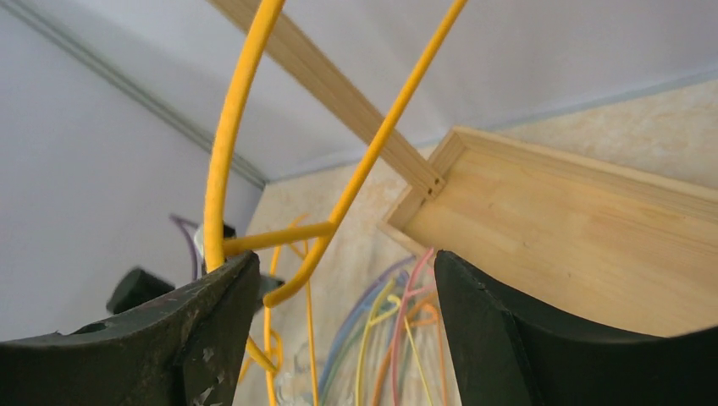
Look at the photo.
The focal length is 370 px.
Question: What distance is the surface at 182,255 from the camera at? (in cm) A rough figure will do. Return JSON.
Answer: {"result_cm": 92}

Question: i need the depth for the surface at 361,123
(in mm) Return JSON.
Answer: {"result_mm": 522}

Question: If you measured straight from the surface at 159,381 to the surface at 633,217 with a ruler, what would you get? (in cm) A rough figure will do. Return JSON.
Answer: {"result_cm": 54}

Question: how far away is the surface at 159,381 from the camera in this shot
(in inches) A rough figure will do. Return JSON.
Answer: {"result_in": 3}

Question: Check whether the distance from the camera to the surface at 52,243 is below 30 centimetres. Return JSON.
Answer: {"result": false}

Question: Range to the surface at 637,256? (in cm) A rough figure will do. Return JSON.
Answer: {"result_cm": 43}

